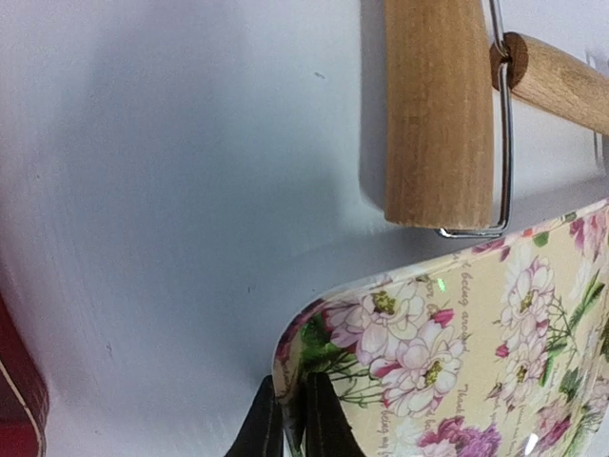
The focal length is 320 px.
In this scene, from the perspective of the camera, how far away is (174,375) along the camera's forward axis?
9.3 centimetres

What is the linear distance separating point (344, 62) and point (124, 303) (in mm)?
101

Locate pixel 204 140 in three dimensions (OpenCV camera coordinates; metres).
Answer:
(-0.026, -0.023, 0.087)

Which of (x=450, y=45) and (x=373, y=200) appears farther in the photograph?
(x=373, y=200)

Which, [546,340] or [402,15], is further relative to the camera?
[546,340]

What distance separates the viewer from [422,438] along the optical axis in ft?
0.368

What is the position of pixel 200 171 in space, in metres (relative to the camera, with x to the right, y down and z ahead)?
(-0.027, -0.014, 0.088)

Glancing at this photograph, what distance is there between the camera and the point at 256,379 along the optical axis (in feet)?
0.322

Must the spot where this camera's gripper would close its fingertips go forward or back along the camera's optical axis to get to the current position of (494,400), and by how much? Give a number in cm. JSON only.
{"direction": "forward", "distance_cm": 2.4}

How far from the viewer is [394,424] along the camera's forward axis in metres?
0.108

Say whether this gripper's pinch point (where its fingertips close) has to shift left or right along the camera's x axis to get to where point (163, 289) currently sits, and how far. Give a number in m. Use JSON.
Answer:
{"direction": "left", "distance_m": 0.040}

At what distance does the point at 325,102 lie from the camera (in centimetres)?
9.2

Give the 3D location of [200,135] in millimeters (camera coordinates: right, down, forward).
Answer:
(-27, -25, 87)

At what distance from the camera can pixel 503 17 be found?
99mm

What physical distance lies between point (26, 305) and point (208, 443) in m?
0.082

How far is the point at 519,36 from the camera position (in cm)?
8.2

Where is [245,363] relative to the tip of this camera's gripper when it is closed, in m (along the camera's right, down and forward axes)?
(-0.016, -0.007, 0.003)

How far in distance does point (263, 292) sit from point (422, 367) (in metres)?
0.067

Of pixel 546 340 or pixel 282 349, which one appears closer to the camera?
pixel 282 349

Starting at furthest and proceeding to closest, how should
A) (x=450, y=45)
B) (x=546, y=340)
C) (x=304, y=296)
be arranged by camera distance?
(x=546, y=340), (x=304, y=296), (x=450, y=45)

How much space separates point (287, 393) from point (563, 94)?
13.9cm

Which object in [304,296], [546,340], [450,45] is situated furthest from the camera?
[546,340]

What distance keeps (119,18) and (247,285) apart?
9.4 centimetres

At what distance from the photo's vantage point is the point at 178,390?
0.094m

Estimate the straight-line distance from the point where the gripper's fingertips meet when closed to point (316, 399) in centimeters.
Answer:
1.9

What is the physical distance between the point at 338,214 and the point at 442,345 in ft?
0.210

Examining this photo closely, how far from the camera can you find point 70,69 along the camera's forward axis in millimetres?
76
